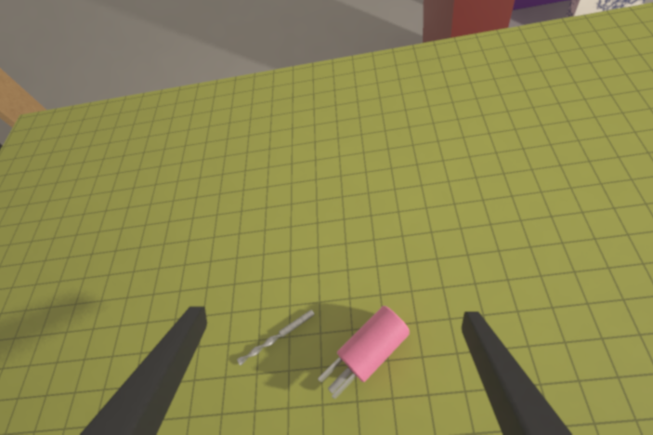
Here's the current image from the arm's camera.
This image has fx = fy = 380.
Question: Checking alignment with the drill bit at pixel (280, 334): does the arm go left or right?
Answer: left

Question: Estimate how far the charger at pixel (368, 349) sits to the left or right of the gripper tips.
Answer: 1.8 cm to the right

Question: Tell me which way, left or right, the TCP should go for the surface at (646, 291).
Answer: right

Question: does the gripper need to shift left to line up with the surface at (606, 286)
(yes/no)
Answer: no

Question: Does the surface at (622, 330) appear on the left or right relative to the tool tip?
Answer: right

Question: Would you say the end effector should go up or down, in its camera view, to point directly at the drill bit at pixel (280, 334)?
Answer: down

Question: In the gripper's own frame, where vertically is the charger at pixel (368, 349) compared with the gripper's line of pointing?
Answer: 7.2 cm down

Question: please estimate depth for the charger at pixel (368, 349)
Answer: 22.6 cm

